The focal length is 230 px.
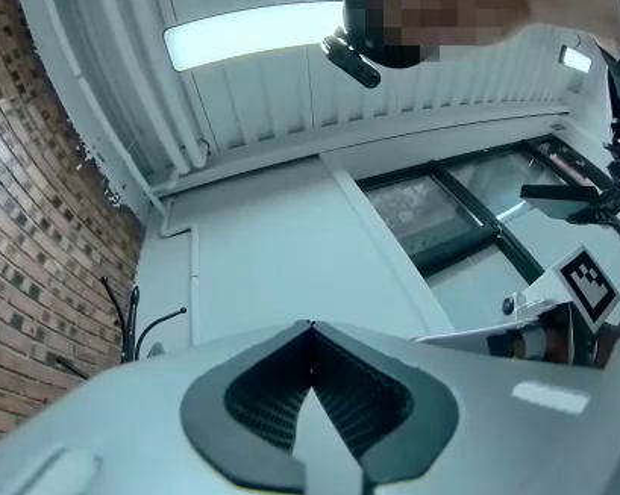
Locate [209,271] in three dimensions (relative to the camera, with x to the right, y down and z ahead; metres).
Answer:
(-0.523, 0.137, 1.150)

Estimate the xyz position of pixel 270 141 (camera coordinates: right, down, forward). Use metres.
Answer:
(-0.306, -0.811, 1.609)

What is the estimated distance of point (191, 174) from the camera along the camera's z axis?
1449 millimetres

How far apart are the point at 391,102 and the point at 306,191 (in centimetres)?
118.5

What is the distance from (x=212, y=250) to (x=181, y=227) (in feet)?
1.024

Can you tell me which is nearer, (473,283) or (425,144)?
(473,283)

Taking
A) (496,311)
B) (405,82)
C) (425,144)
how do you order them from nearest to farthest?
(496,311) < (405,82) < (425,144)

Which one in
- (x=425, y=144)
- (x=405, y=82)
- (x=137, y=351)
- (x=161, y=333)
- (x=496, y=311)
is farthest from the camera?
(x=425, y=144)

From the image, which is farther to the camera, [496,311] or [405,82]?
[405,82]

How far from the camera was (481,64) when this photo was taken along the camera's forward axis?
5.008 feet

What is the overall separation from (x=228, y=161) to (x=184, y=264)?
79.2 centimetres

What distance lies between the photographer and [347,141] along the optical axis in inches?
64.64

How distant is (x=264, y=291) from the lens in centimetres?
106.8

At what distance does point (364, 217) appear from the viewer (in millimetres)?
1287

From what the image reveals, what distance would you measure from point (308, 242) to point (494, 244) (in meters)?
1.402

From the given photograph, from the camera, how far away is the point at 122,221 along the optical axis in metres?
1.103

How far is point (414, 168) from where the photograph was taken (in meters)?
2.028

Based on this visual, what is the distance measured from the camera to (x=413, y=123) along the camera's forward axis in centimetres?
170.6

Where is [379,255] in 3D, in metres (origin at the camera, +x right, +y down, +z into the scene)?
(0.353, 0.043, 1.137)

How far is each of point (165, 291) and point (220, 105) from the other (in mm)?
1258

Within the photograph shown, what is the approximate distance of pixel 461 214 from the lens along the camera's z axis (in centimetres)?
171.2

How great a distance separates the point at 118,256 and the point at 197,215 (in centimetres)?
55.0

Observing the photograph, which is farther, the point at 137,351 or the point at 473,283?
the point at 473,283
